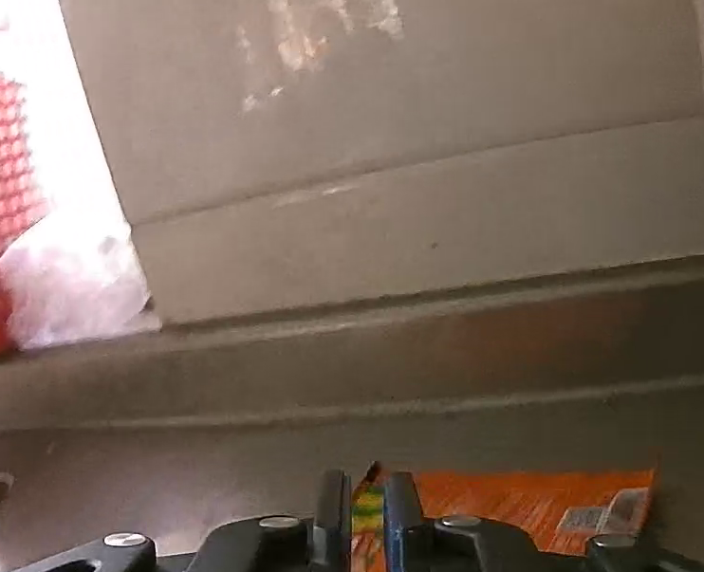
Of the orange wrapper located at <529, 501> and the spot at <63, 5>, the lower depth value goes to the orange wrapper located at <529, 501>.
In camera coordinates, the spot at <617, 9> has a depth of 24 centimeters.
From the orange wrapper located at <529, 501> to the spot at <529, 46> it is 17 centimeters.
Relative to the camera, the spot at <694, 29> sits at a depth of 23 centimeters.
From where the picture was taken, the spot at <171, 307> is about 37 centimeters away.
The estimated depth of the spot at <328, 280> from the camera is 33 centimeters.
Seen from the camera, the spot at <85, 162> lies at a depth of 40 centimeters.
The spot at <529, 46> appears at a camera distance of 26 centimeters.
